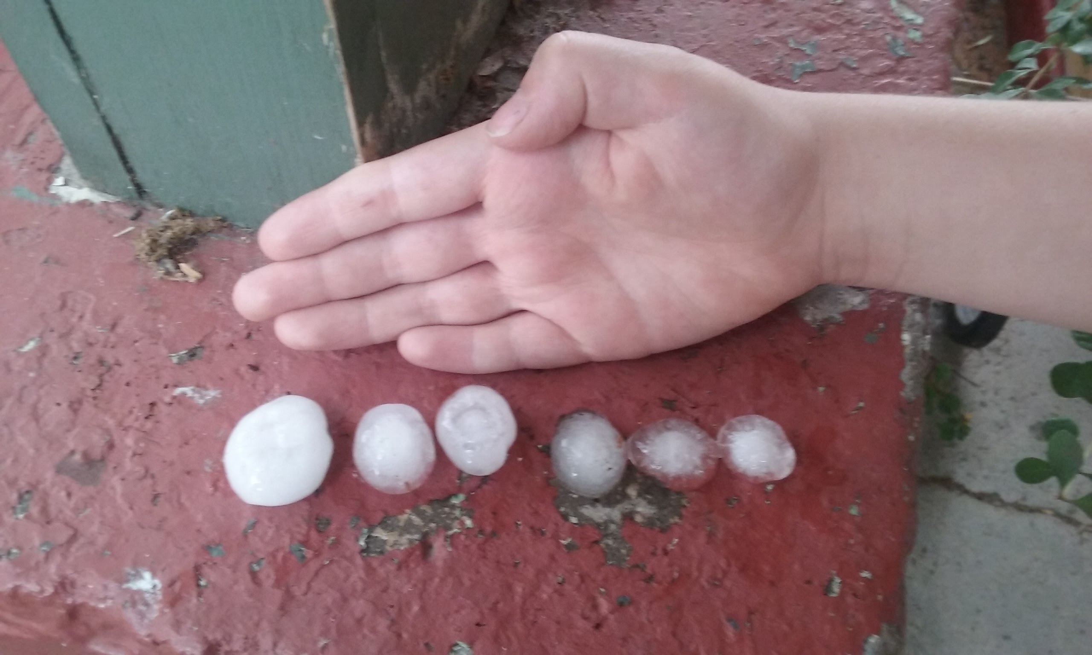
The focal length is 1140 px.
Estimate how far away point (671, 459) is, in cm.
34.0
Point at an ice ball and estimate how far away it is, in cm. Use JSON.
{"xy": [279, 452], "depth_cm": 32.8}
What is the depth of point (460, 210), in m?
0.346
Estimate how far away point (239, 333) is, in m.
0.368
